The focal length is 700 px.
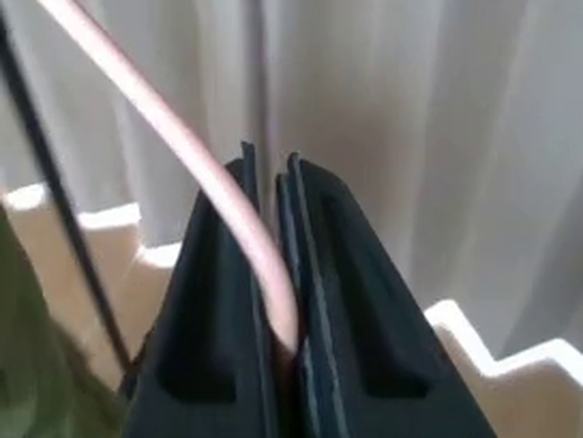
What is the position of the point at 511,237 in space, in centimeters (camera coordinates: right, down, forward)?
(28.5, 2.4, 94.2)

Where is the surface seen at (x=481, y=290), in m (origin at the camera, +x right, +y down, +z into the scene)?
(0.278, 0.106, 1.064)

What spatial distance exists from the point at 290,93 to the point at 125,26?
213 millimetres

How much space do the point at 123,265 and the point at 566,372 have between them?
75.8 centimetres

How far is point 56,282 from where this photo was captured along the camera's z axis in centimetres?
126.2

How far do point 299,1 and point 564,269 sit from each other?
0.52 metres

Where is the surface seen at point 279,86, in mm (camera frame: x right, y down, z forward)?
(-15, -159, 847)

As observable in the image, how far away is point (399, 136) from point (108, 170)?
49.1 centimetres

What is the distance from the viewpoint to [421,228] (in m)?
0.98

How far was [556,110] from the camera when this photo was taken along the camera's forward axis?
75.1 centimetres

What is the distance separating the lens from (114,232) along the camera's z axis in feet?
4.04

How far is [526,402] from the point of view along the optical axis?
1.11 metres

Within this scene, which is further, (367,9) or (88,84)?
(88,84)

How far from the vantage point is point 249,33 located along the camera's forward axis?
79.1cm

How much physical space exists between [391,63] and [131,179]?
0.53 metres

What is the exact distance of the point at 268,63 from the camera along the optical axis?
0.82 meters

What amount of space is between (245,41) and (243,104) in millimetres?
101

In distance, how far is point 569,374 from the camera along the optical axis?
3.701 feet

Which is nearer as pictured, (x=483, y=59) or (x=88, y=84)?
(x=483, y=59)

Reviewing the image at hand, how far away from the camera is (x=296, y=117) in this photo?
876 millimetres
